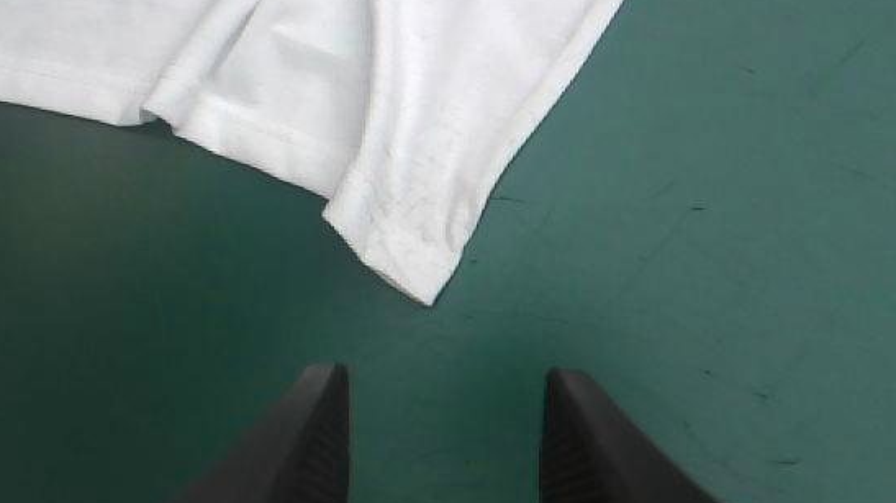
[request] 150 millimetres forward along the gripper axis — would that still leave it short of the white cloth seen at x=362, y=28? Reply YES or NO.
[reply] YES.
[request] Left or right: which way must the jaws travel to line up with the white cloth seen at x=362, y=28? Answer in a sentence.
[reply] The white cloth seen at x=362, y=28 lies to the gripper's left.
